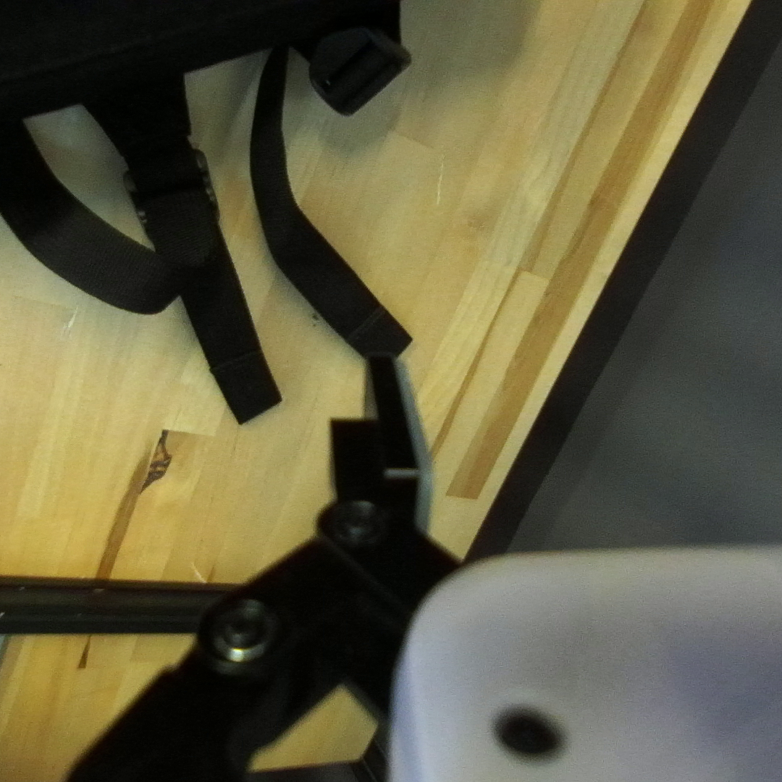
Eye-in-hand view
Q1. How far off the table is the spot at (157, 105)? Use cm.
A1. 1.6

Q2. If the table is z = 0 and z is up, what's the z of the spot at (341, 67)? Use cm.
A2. 3.7

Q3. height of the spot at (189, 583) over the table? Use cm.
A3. 0.0

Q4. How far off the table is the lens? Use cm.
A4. 32.5

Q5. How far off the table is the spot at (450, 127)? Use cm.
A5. 0.0

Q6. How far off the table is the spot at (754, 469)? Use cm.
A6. 5.0

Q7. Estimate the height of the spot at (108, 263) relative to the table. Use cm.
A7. 6.1

